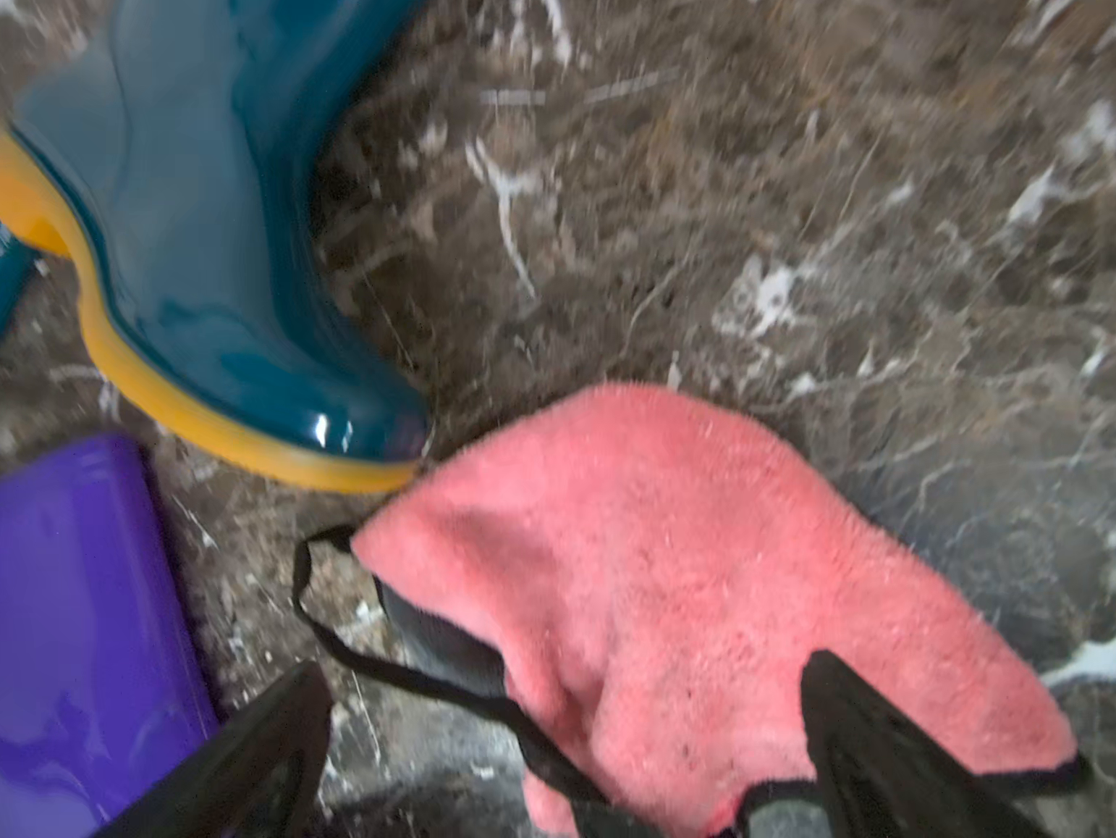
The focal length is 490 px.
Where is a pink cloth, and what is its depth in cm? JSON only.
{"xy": [629, 540], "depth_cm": 17.6}
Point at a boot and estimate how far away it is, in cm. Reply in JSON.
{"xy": [146, 169], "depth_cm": 17.5}
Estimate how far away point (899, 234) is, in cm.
17.9
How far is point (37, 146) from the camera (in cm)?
19.1
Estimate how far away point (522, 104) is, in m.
0.211
